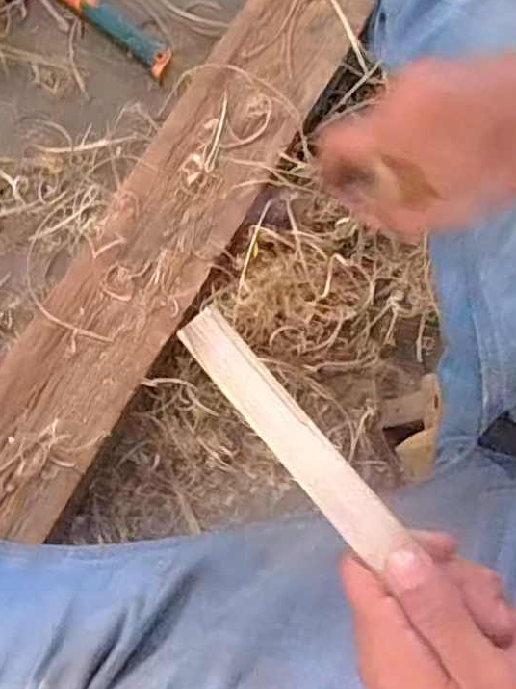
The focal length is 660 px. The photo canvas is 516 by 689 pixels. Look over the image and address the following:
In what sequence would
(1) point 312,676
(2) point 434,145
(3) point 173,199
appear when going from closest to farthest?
(2) point 434,145 → (1) point 312,676 → (3) point 173,199

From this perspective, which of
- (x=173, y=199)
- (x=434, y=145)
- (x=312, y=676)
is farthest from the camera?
(x=173, y=199)

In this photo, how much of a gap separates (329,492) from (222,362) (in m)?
0.073

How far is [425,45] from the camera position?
594 mm

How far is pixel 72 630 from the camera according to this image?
366mm

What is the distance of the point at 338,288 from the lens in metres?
0.632

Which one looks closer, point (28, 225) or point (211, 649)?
point (211, 649)

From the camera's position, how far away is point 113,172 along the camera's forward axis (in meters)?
0.617

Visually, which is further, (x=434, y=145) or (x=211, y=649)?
(x=211, y=649)

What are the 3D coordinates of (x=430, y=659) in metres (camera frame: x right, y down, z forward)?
(0.062, 0.120, 0.265)

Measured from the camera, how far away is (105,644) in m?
0.358

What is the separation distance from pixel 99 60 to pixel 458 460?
514 millimetres

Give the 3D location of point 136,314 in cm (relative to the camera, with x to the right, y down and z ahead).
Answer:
(-10.8, -2.5, 55.8)

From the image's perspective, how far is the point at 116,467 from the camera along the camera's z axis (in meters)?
0.558

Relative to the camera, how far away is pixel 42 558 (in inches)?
16.52

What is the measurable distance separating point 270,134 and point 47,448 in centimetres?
34.3

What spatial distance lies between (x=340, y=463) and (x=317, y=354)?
12.91 inches

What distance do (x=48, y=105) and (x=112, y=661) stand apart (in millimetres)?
522

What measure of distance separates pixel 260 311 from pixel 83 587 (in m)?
0.287

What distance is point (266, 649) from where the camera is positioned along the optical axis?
0.367 metres

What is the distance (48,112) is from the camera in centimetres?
63.8

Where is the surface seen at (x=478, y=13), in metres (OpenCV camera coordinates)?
(0.168, -0.263, 0.570)
